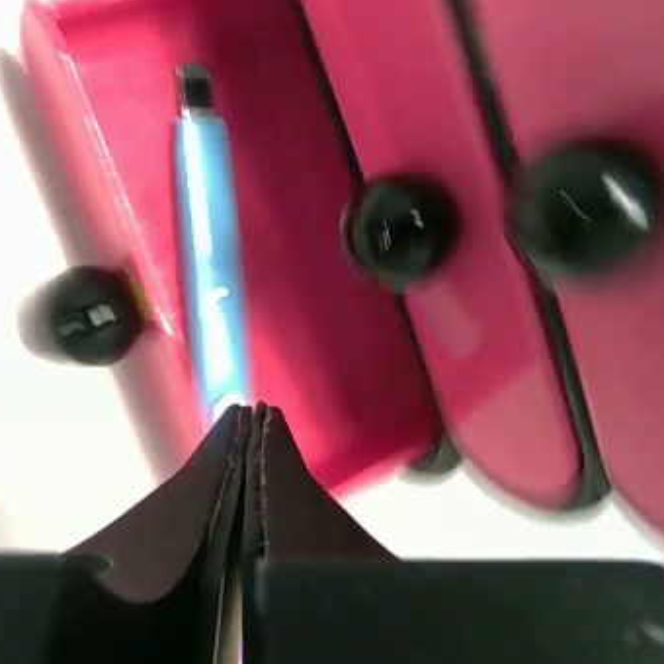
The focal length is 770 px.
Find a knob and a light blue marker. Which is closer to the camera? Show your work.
Knob: at (586, 209), depth ≈ 14.3 cm
Light blue marker: at (204, 157), depth ≈ 25.0 cm
Comparison: 14.3 < 25.0
Answer: knob
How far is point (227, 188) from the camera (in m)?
0.254
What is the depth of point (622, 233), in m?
0.142
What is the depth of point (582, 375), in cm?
18.8
